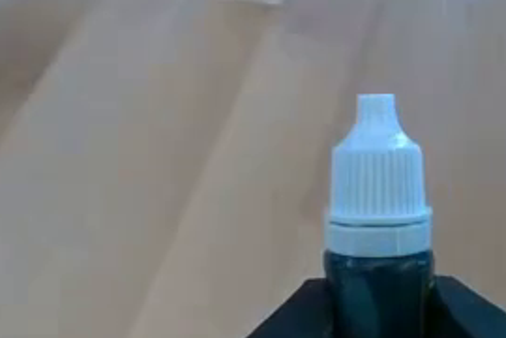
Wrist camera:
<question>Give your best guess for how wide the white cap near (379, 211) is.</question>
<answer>0.6 in</answer>
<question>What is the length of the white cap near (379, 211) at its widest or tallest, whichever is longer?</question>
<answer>1.1 in</answer>
